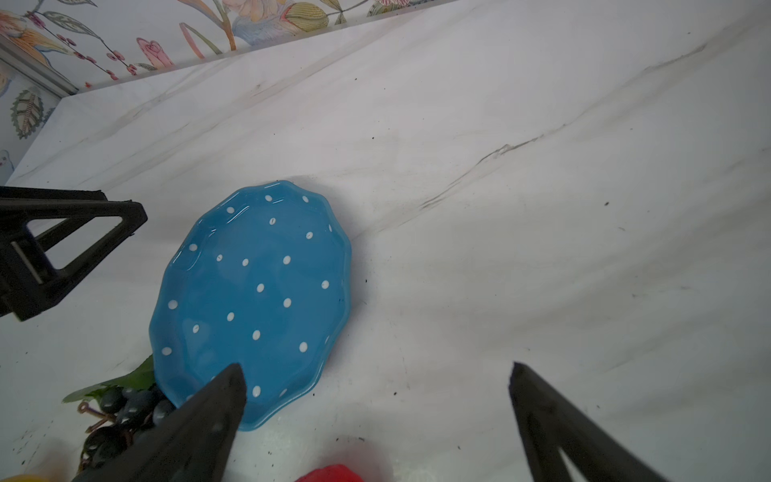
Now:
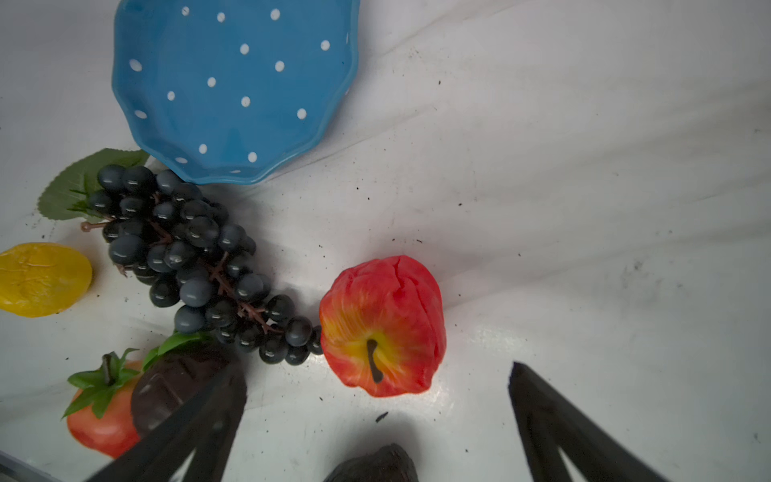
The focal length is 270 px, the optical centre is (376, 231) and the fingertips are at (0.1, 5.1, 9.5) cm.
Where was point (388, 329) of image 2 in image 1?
out of view
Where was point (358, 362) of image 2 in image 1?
out of view
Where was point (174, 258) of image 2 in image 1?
out of view
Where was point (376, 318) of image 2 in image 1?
out of view
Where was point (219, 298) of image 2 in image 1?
out of view
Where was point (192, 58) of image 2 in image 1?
[218, 297]
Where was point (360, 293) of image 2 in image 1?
out of view
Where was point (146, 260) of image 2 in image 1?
out of view
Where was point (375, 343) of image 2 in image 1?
out of view
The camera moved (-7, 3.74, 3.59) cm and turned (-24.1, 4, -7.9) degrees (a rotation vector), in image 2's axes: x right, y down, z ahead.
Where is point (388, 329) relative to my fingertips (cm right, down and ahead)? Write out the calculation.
Same point in image 1: out of view, so can't triangulate
Depth ≈ 12.7 cm
Right of the camera ≈ 0.5 cm
Down from the camera ≈ 4.3 cm
Offset = (right, down, depth) − fingertips = (0.5, 4.3, 12.7) − (0.1, 5.1, 9.5) = (0.4, -0.8, 3.2) cm
Between the fingers? no
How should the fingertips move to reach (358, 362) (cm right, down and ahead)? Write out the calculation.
Same point in image 1: out of view, so can't triangulate
Depth ≈ 13.1 cm
Right of the camera ≈ -0.9 cm
Down from the camera ≈ 5.9 cm
Offset = (right, down, depth) − fingertips = (-0.9, 5.9, 13.1) − (0.1, 5.1, 9.5) = (-1.0, 0.8, 3.6) cm
Between the fingers? no
